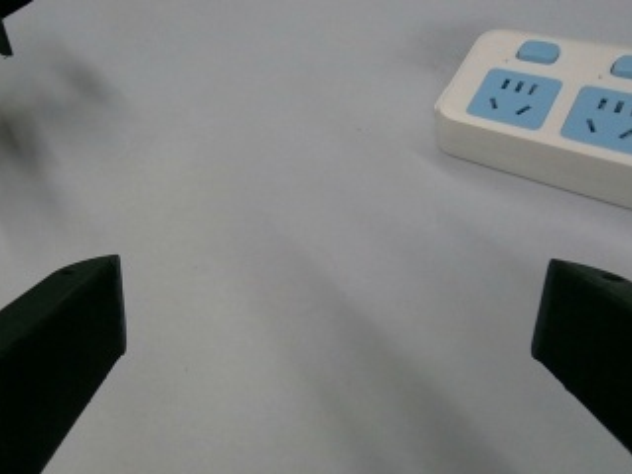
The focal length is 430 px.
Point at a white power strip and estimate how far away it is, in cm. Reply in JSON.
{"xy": [571, 113], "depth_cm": 19.2}
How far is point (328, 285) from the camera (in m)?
0.213
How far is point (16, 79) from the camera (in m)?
0.392
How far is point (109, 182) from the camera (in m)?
0.293
